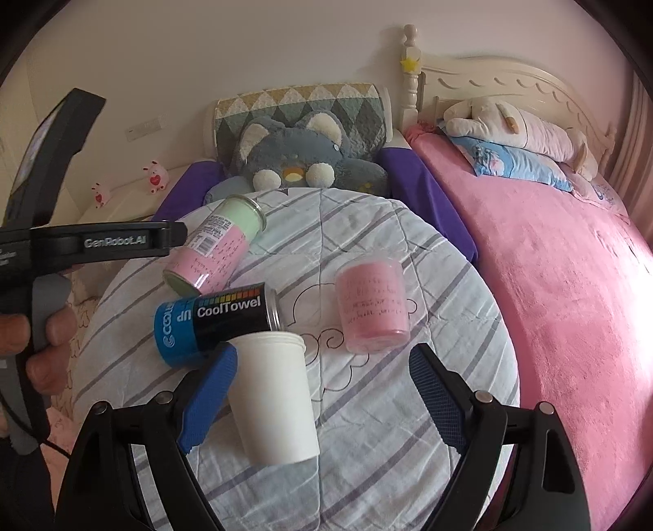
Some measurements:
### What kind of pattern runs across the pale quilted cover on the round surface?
Stripes

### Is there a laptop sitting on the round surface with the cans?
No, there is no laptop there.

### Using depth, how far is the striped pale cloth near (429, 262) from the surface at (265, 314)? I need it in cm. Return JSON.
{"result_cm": 20}

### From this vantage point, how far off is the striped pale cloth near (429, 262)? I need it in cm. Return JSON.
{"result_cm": 28}

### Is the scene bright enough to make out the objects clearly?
Yes, the room is evenly lit and the objects are easy to make out.

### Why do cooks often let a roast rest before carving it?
Resting helps the meat hold on to its juices when it is sliced.

